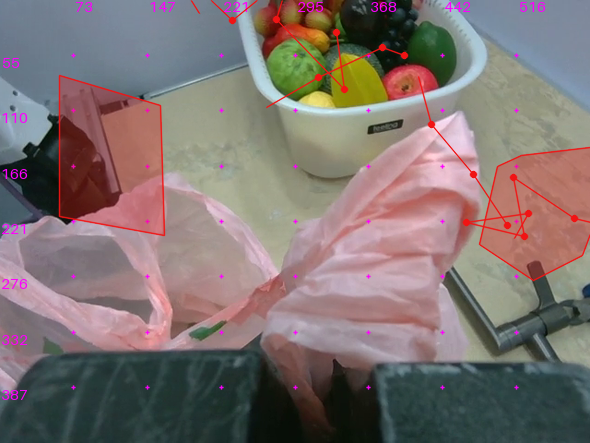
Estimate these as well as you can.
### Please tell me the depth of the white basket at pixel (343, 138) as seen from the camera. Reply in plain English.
The depth at the white basket at pixel (343, 138) is 48.6 centimetres.

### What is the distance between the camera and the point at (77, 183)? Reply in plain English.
The point at (77, 183) lies at roughly 48.5 centimetres from the camera.

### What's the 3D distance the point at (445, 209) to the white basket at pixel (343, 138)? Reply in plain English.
The distance of the point at (445, 209) from the white basket at pixel (343, 138) is about 42.1 centimetres.

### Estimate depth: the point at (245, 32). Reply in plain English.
The estimated depth of the point at (245, 32) from the camera is 53.9 centimetres.

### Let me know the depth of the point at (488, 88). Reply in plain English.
The picture puts the point at (488, 88) at a depth of 65.4 centimetres.

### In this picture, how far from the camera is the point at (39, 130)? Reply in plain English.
Along the camera's viewing axis, the point at (39, 130) is 44.5 centimetres out.

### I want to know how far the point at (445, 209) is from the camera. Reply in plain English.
The point at (445, 209) has a depth from the camera of 7.8 centimetres.

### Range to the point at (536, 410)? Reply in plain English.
The point at (536, 410) has a depth from the camera of 2.9 centimetres.

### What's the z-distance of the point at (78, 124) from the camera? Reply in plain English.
The depth of the point at (78, 124) is 68.8 centimetres.

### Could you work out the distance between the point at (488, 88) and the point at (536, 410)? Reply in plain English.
Going straight from the point at (488, 88) to the point at (536, 410) covers 73.7 centimetres.

